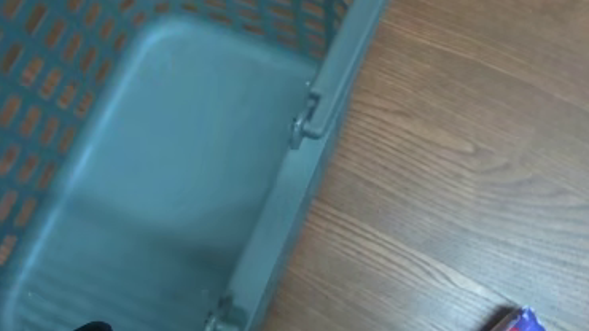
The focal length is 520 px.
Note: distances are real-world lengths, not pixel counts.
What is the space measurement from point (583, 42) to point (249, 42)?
0.36 metres

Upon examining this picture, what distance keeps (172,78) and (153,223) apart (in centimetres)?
14.9

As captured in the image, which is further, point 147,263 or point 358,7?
point 147,263

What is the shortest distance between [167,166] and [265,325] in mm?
181

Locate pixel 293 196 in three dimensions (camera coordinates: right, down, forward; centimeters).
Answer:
(0.0, 1.3, 21.5)

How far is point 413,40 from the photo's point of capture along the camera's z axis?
0.55 metres

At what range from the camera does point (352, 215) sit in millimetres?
511

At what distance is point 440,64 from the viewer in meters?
0.54

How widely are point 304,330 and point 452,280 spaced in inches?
5.85

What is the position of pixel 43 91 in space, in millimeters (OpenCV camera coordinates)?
(-209, -63, 479)

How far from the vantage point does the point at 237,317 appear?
0.20m

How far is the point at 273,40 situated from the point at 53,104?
0.20 m

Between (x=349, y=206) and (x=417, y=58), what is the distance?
0.18 m

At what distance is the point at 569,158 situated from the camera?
1.609 feet

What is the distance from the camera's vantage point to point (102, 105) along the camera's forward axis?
0.55 m

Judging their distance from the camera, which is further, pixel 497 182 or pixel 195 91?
pixel 195 91

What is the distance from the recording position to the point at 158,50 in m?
0.56

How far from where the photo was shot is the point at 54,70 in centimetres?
47.9

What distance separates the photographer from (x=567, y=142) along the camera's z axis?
1.624 feet

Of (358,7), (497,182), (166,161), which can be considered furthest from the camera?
(166,161)

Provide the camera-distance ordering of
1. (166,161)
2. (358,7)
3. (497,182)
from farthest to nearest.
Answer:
(166,161), (497,182), (358,7)

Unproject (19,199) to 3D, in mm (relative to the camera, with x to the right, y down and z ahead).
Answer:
(-238, 30, 500)

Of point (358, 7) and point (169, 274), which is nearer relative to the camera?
point (358, 7)
